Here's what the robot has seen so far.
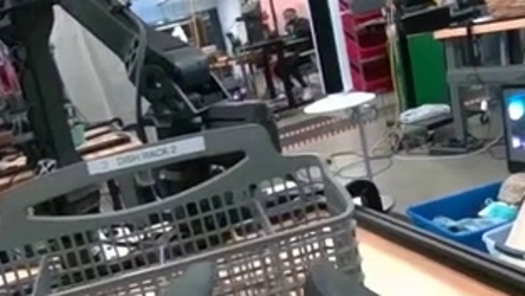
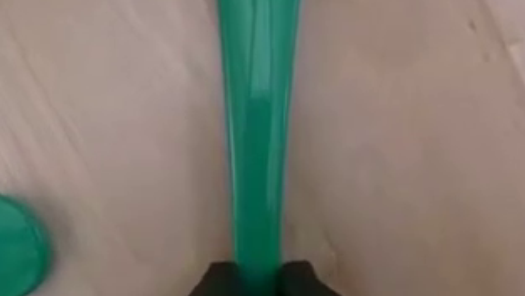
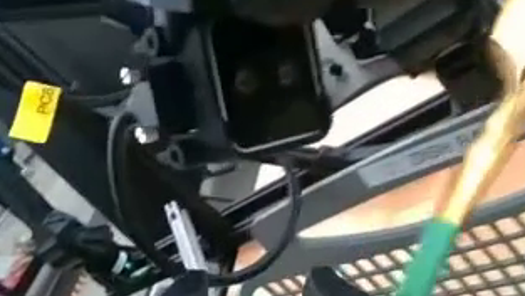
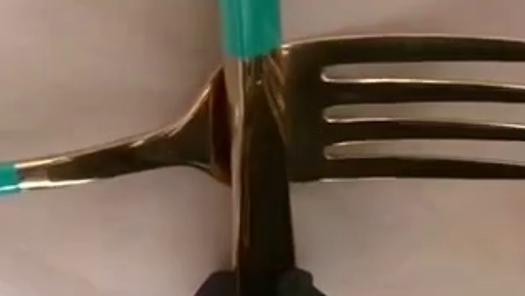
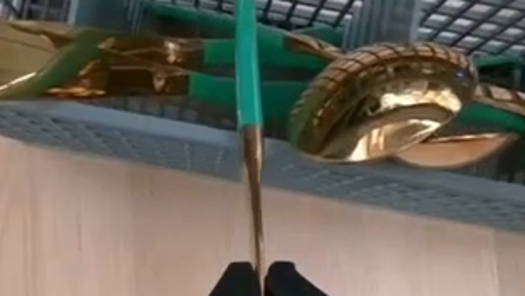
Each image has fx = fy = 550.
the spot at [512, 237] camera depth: 0.30 meters
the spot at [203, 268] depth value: 0.28 meters
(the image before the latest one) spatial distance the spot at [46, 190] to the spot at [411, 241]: 0.06 meters
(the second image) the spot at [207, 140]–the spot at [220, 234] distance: 0.02 meters
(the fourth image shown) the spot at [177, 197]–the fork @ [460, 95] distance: 0.05 meters
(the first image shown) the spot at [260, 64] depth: 5.19 meters
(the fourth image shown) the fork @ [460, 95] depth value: 0.10 meters
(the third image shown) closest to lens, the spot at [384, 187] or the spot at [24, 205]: the spot at [384, 187]
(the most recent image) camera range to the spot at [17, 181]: 0.27 meters
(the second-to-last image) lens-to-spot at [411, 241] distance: 0.10 meters
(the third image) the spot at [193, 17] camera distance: 0.16 meters
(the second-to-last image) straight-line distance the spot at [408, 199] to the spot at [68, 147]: 0.06 meters
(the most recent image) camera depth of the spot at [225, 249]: 0.28 meters
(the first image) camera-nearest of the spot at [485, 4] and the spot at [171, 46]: the spot at [171, 46]
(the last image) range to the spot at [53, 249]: 0.27 meters
